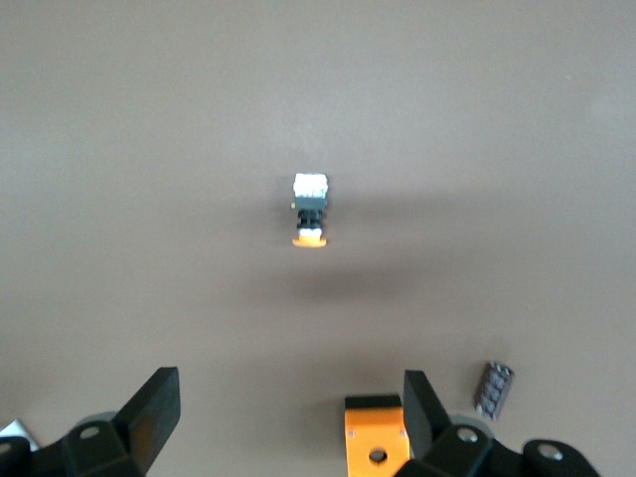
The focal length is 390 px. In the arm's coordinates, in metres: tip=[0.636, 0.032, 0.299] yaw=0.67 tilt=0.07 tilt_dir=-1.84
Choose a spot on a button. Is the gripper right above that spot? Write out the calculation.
Button: at (309, 211)
Where the gripper would land: (323, 250)
Offset right in the image: about -0.014 m
Offset up in the image: about 0.050 m
Image right, in the arm's axes = (cos(yaw), sin(yaw)) = (cos(0.67), sin(0.67)) = (0.784, 0.621)
Image up, in the arm's axes = (-sin(yaw), cos(yaw)) = (-0.621, 0.784)
Move = offset right * image right + offset up * image up = -0.014 * (0.784, 0.621) + 0.050 * (-0.621, 0.784) = (-0.042, 0.031) m
Target = tip + move = (0.636, 0.032) + (-0.042, 0.031) = (0.594, 0.063) m
Distance to move = sqrt((-0.042)^2 + 0.031^2) = 0.052 m
Lined up (within 0.02 m)? 0.052 >= 0.02, so no
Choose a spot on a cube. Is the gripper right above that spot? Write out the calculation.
Cube: at (376, 439)
Where the gripper would land: (323, 250)
Offset right in the image: about 0.059 m
Offset up in the image: about -0.209 m
Image right, in the arm's axes = (cos(yaw), sin(yaw)) = (cos(0.67), sin(0.67)) = (0.784, 0.621)
Image up, in the arm's axes = (-sin(yaw), cos(yaw)) = (-0.621, 0.784)
Move = offset right * image right + offset up * image up = 0.059 * (0.784, 0.621) + (-0.209) * (-0.621, 0.784) = (0.176, -0.127) m
Target = tip + move = (0.636, 0.032) + (0.176, -0.127) = (0.812, -0.095) m
Distance to move = sqrt(0.176^2 + (-0.127)^2) = 0.217 m
Lined up (within 0.02 m)? 0.217 >= 0.02, so no
